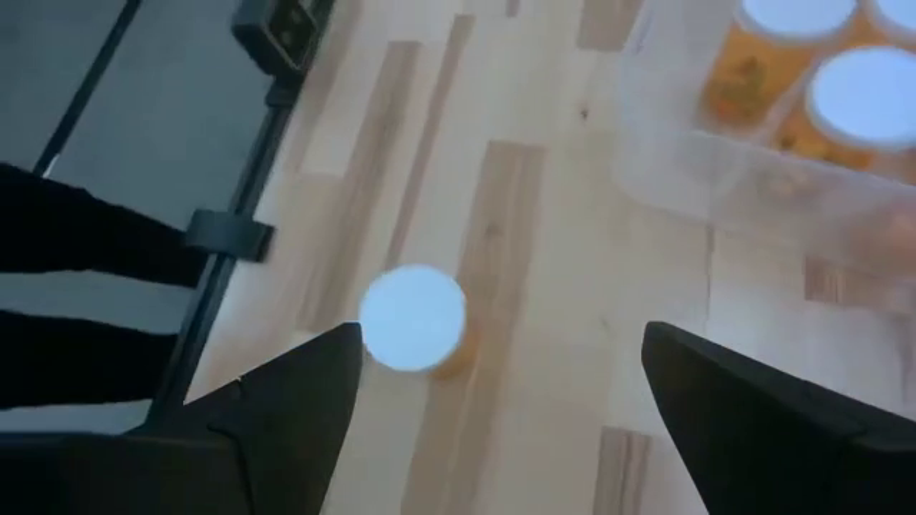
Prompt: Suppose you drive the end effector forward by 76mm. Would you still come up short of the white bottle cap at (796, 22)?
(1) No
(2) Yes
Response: 2

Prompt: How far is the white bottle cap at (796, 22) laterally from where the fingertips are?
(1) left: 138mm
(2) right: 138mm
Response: 2

